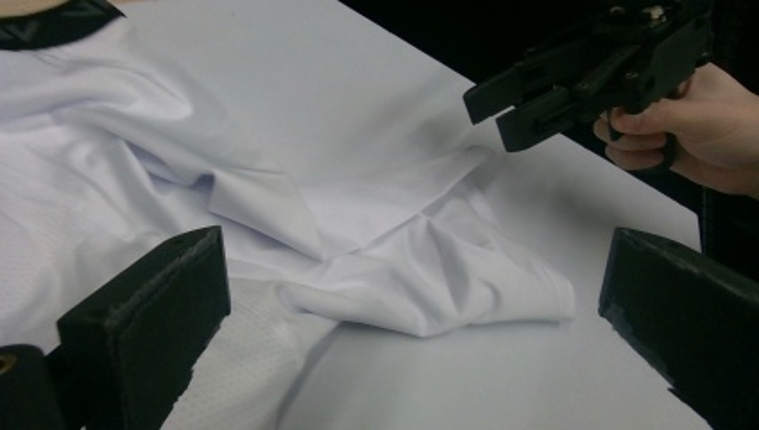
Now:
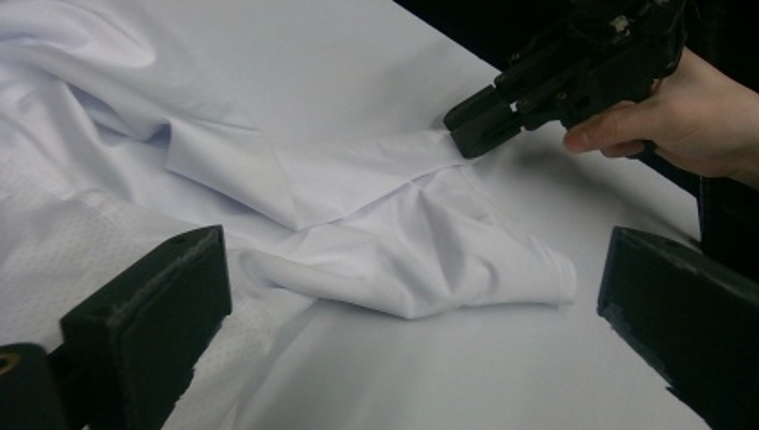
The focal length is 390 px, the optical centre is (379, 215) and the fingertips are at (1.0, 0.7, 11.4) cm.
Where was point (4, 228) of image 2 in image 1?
[85, 268]
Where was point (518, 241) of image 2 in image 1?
[518, 264]
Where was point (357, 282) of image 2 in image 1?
[374, 305]
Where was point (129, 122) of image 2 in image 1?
[177, 172]
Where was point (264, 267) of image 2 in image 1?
[295, 296]
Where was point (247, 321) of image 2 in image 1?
[284, 342]
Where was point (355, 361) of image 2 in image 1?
[375, 375]
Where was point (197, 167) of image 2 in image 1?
[235, 209]
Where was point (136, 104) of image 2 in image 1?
[182, 156]
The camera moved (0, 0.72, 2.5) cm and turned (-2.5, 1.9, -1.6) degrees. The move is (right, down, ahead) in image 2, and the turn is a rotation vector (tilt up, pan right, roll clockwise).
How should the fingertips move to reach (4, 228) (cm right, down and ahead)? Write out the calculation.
In image 1: (85, 268)
Lens distortion: small
Without the rotation = (85, 268) rotated by (2.5, -1.9, 1.6) degrees = (64, 243)
Parallax in x = 64 - 4 = 60 px
Pixels from centre = 64 - 379 = -315 px
Depth = (focal length * move right - pixels from centre * move ahead) / parallax = (390 * 0 - (-315) * 2.5) / 60 = (0 - (-787.5)) / 60 = 787.5 / 60 = 13.1 cm
Right of the camera = (x - centre x) * depth / focal length = (4 - 379) * 13.1 / 390 = -12.6 cm
Down from the camera = (y - centre y) * depth / focal length = (228 - 215) * 13.1 / 390 = 0.4 cm
From the fingertips = (right, down, depth) - fingertips = (-12.6, 0.4, 13.1) - (1.0, 0.7, 11.4) = (-13.6, -0.3, 1.7) cm
Would closing now pinch that exact spot? no
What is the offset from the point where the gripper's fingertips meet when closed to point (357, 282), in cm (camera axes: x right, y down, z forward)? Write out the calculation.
In image 1: (374, 305)
Lens distortion: small
Without the rotation = (374, 305) rotated by (2.5, -1.9, 1.6) degrees = (359, 287)
Parallax in y = 287 - 282 = 5 px, too small to triangulate
Depth by eye ~ 16.7 cm
Right of the camera = (x - centre x) * depth / focal length = (357 - 379) * 16.7 / 390 = -0.9 cm
Down from the camera = (y - centre y) * depth / focal length = (282 - 215) * 16.7 / 390 = 2.9 cm
From the fingertips = (right, down, depth) - fingertips = (-0.9, 2.9, 16.7) - (1.0, 0.7, 11.4) = (-1.9, 2.2, 5.3) cm
Would closing now pinch that exact spot? no
